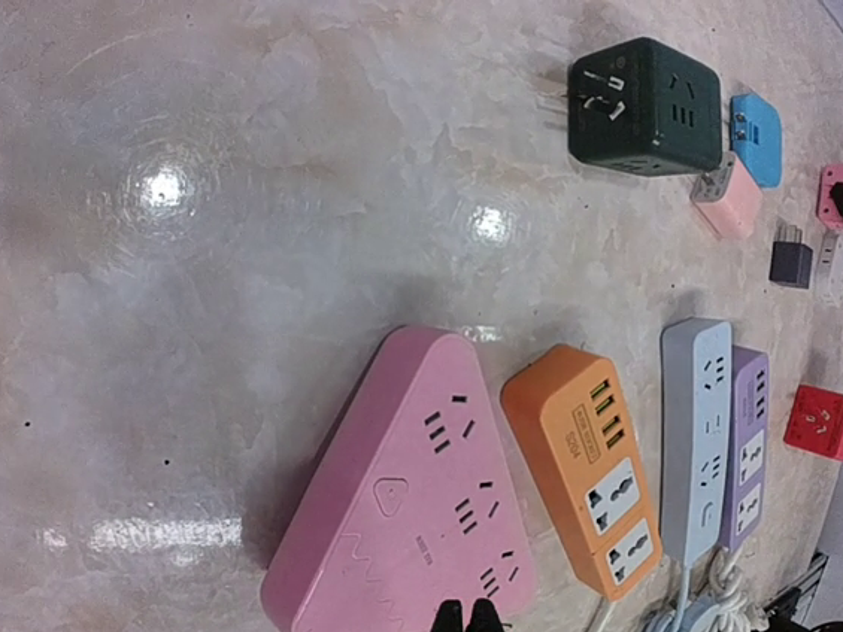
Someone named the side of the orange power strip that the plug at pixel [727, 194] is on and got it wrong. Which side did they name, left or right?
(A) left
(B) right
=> (A) left
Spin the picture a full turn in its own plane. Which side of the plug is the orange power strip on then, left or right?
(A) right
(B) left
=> (B) left
